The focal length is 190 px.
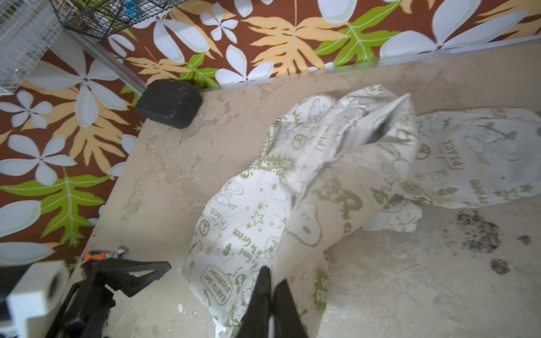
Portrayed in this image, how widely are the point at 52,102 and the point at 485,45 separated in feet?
3.63

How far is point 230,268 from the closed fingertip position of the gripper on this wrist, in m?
0.27

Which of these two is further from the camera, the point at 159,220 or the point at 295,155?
the point at 159,220

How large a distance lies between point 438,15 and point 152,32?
709 millimetres

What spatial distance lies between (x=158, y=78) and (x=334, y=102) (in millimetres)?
696

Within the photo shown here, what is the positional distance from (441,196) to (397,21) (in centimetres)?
34.9

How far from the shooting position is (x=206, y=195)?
49.6 centimetres

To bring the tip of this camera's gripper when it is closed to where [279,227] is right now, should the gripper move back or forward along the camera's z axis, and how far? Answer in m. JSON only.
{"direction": "forward", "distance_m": 0.219}

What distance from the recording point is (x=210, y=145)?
0.56m

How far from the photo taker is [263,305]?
2.73 inches

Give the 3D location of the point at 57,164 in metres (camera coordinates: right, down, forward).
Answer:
(-0.655, -0.013, 0.586)

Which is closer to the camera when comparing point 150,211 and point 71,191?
point 150,211

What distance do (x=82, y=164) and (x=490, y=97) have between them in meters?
1.07

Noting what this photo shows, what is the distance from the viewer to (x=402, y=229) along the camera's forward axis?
0.29m

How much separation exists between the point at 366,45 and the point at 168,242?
0.67 metres

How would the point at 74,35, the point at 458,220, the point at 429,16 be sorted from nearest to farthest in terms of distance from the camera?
1. the point at 458,220
2. the point at 429,16
3. the point at 74,35

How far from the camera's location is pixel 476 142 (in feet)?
0.91

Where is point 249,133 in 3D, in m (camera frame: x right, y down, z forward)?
(-0.055, -0.088, 0.520)

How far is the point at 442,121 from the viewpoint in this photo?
0.31 meters

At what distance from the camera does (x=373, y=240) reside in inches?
12.70

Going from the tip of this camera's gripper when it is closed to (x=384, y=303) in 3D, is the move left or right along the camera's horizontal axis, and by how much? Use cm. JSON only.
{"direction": "right", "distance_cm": 17.4}

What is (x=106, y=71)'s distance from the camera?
690 mm

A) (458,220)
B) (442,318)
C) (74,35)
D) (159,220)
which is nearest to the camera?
(442,318)

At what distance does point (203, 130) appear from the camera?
59.8cm

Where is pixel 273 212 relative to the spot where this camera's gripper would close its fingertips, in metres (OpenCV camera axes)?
(0.006, 0.019, 0.226)

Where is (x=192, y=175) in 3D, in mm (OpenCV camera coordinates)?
(-220, 18, 544)

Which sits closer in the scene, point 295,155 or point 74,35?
point 295,155
